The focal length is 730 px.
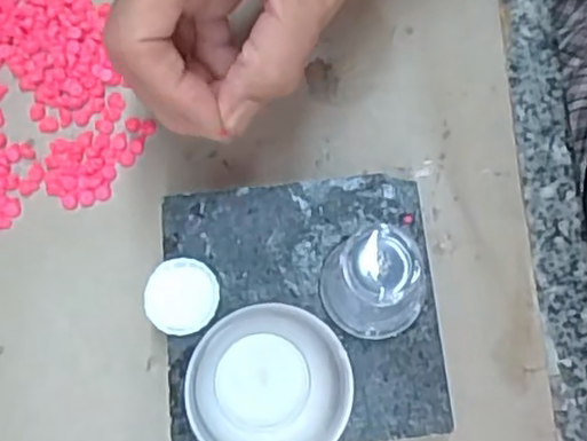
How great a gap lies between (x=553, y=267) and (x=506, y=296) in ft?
0.088

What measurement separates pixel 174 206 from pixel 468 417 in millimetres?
136

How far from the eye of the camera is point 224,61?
0.278 metres

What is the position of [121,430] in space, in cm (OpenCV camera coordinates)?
(-6.3, 7.7, 27.6)

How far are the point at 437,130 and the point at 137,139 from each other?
125 millimetres

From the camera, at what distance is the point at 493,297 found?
284 mm

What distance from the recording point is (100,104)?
309 mm

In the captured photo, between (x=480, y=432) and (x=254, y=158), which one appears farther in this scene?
(x=254, y=158)

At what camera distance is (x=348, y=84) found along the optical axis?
1.017ft

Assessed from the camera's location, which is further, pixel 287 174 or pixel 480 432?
pixel 287 174

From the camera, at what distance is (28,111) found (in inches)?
12.27

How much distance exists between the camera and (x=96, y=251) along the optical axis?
295 mm

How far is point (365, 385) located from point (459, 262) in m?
0.064

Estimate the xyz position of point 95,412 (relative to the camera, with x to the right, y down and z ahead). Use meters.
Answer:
(-0.074, 0.072, 0.278)

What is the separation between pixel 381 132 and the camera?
30.5 centimetres

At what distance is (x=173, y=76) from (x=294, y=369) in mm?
101

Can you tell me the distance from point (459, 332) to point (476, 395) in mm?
24

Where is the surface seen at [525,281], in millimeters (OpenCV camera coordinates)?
(92, 24, 286)

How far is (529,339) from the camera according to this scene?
0.915ft

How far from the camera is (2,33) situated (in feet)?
1.034
